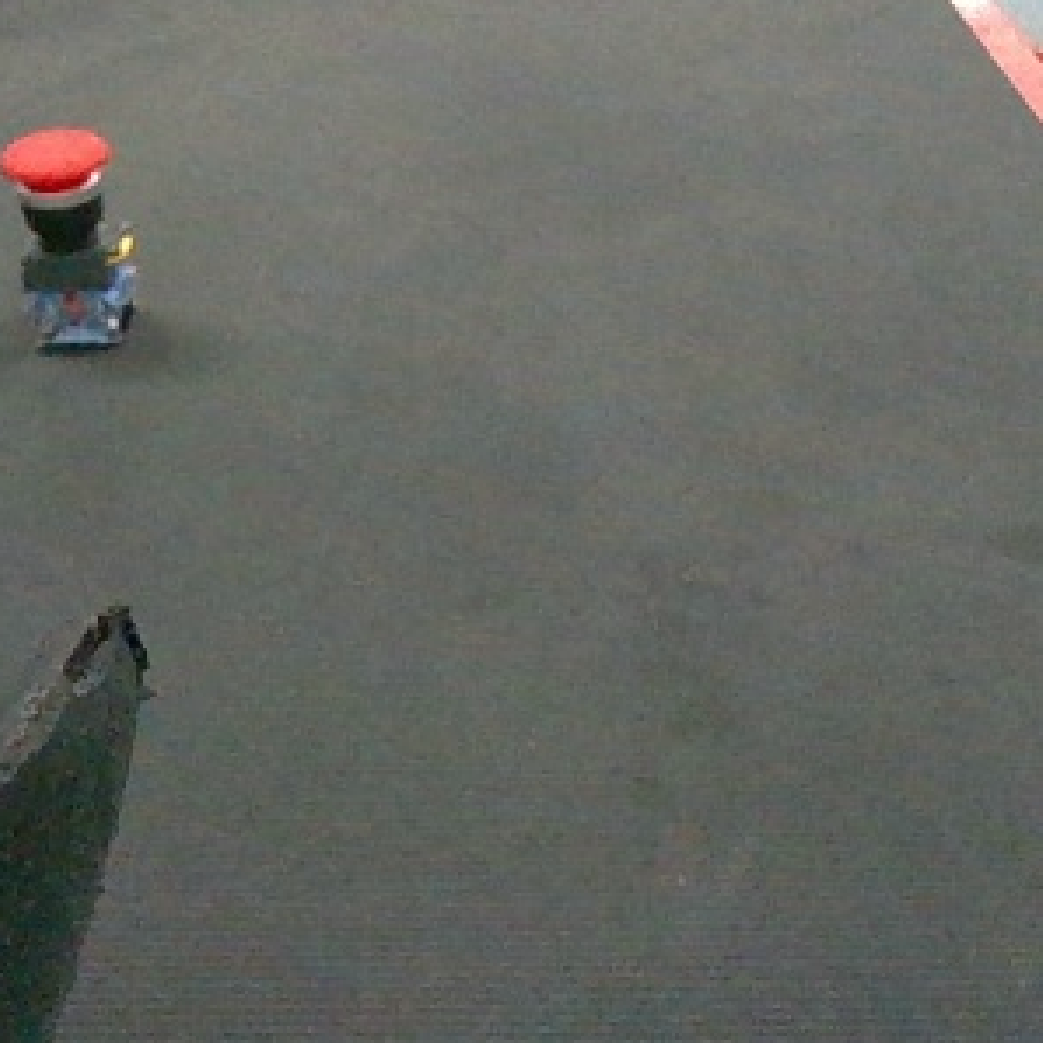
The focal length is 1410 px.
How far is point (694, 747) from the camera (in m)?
0.376
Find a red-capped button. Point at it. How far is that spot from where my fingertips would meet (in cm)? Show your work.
Where the fingertips would meet: pixel (689, 654), depth ≈ 10.1 cm
Red-capped button: pixel (47, 162), depth ≈ 50.2 cm
Ahead = object depth - fingertip depth = 50.2 - 10.1 = 40.1 cm
Right of the fingertips ≈ -19.4 cm
Down from the fingertips ≈ -8.5 cm
Total distance = sqrt(ahead^2 + right^2 + down^2) = sqrt(40.1^2 + (-19.4)^2 + (-8.5)^2) = 45.3 cm
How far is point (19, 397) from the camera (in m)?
0.512
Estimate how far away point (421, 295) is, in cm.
58.1
